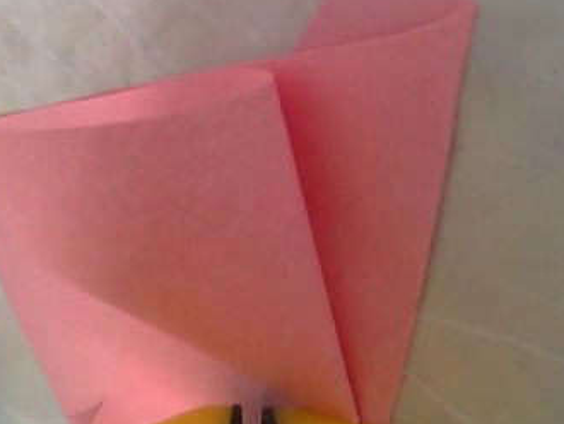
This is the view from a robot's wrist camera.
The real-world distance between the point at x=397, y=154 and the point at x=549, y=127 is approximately 14 mm.
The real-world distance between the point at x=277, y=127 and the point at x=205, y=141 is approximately 10 mm.
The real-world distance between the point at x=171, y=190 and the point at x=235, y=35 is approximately 22 mm.
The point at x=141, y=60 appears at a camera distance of 74 mm.
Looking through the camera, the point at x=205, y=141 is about 75 mm away.
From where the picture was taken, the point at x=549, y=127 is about 57 mm away.
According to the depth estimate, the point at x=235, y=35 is 67 mm from the camera.
